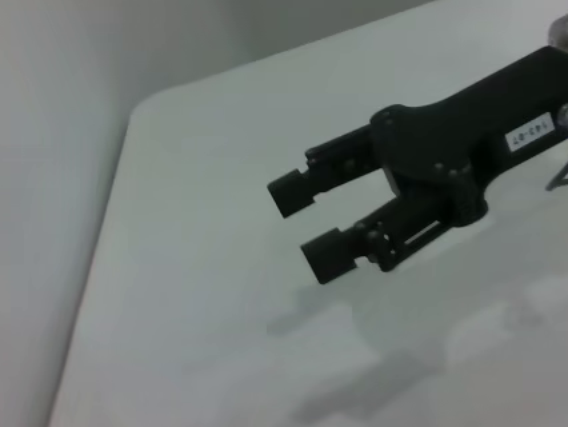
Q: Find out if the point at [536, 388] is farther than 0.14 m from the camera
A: yes
